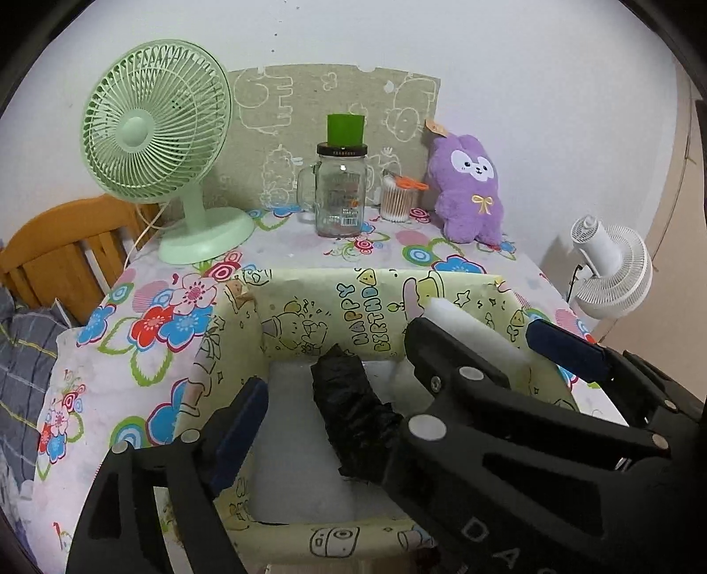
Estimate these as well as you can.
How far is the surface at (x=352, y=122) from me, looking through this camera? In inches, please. About 11.9 inches.
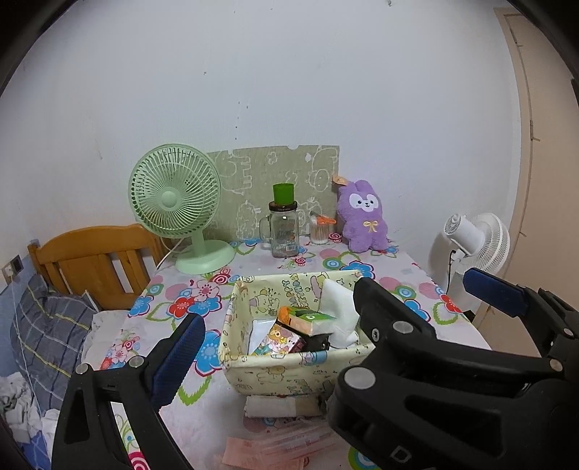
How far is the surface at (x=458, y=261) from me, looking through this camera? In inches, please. About 26.1 inches.
